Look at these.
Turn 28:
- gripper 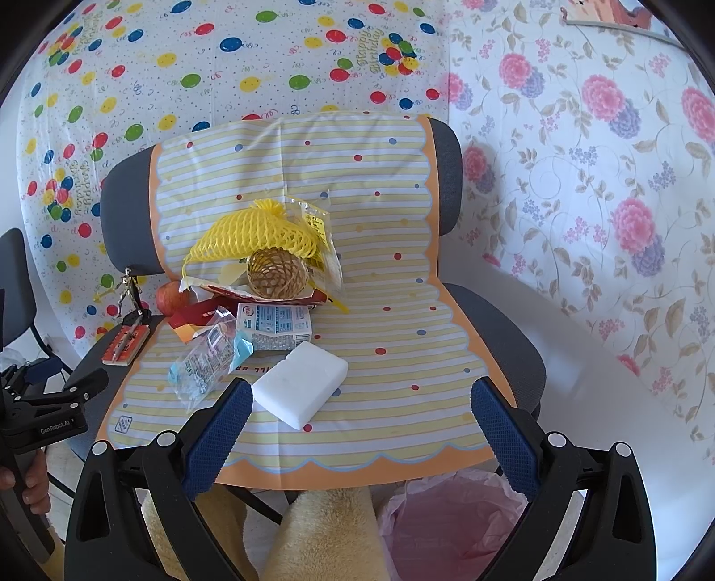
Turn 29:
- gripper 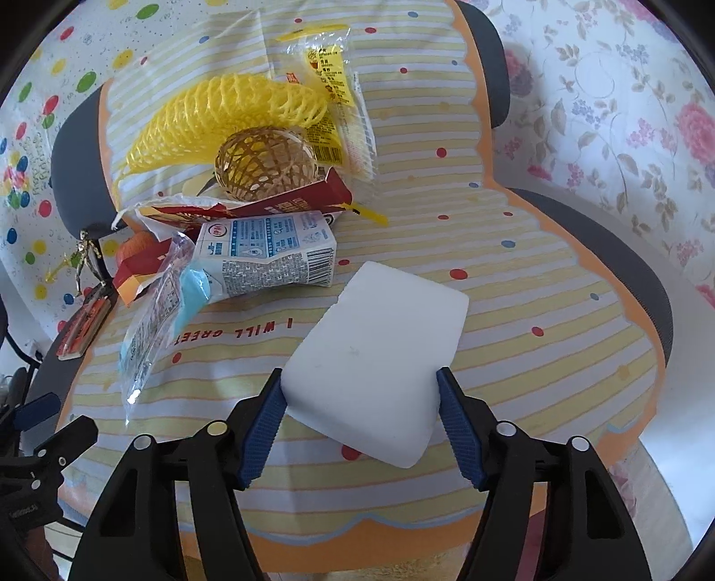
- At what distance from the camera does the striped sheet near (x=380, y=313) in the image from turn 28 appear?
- 47.5cm
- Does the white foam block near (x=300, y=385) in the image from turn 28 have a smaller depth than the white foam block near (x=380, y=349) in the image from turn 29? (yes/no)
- no
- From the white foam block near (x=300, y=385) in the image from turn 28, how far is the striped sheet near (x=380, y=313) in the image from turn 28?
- 22.3cm
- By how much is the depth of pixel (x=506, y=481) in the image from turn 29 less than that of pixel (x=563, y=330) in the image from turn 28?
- 49.9cm
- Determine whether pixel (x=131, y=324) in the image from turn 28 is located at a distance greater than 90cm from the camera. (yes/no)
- no
